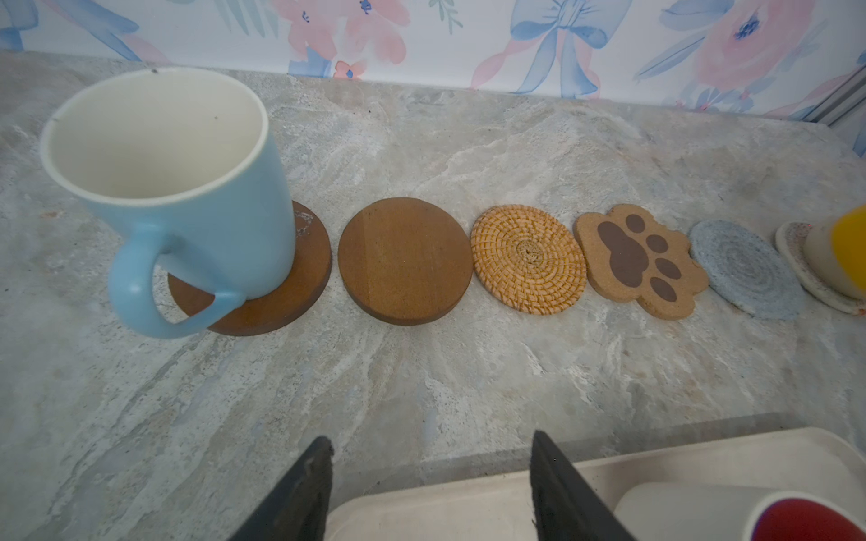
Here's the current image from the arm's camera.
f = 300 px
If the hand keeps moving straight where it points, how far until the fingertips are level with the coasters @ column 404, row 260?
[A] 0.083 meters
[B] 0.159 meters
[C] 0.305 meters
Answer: [B]
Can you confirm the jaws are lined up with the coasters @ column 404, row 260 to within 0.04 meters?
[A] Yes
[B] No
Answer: [A]
